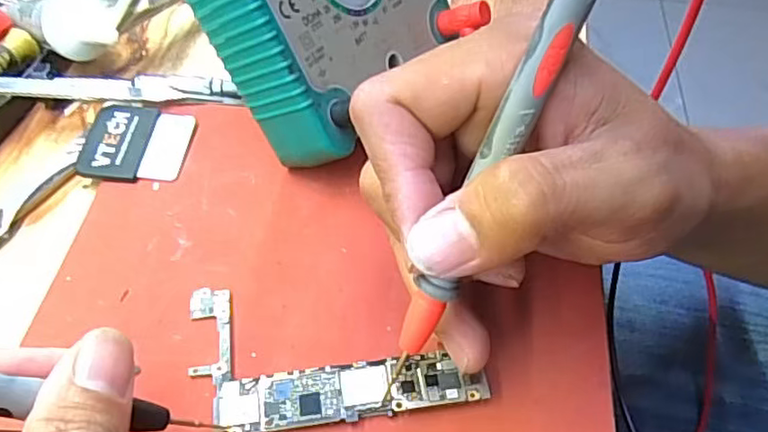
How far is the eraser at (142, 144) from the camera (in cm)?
25.8
